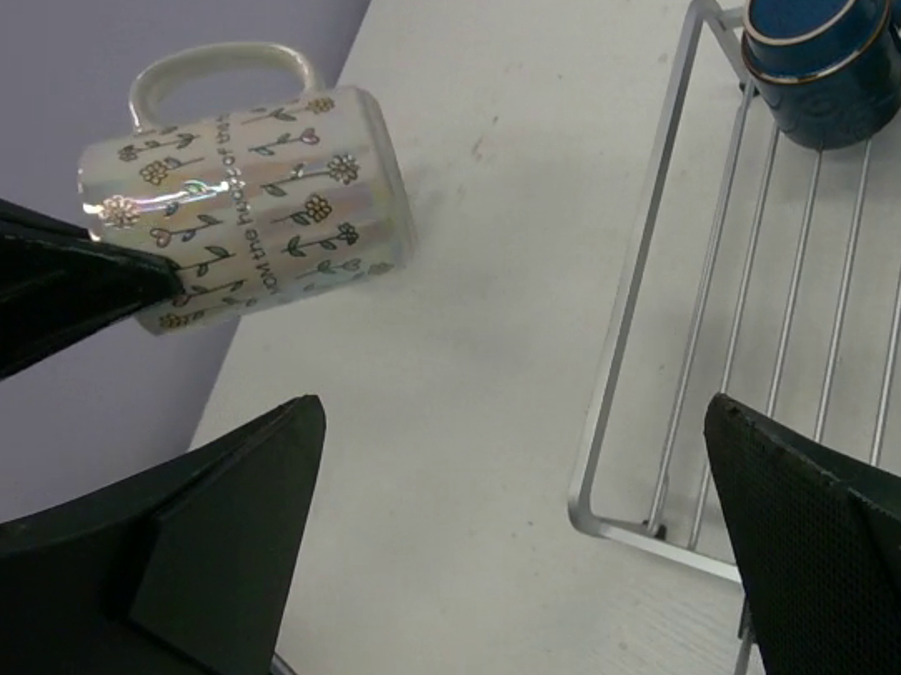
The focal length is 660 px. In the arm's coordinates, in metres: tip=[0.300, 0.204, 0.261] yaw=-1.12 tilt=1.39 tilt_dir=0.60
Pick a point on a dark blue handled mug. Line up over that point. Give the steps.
Dark blue handled mug: at (826, 57)
Where the gripper would land: (824, 528)
Gap right in the image ≈ 0.070 m
Gap up in the image ≈ 0.174 m
Image right, in the arm's axes = (cos(yaw), sin(yaw)) = (cos(-1.12), sin(-1.12)) = (0.436, -0.900)
Image up, in the arm's axes = (-sin(yaw), cos(yaw)) = (0.900, 0.436)
Move = gap right · image right + gap up · image up = 0.070 · (0.436, -0.900) + 0.174 · (0.900, 0.436) = (0.187, 0.013) m
New position = tip + move = (0.300, 0.204) + (0.187, 0.013) = (0.487, 0.217) m
Length of the move = √(0.187² + 0.013²) = 0.187 m
Lined up to begin with (within 0.02 m)? 0.187 ≥ 0.02, so no
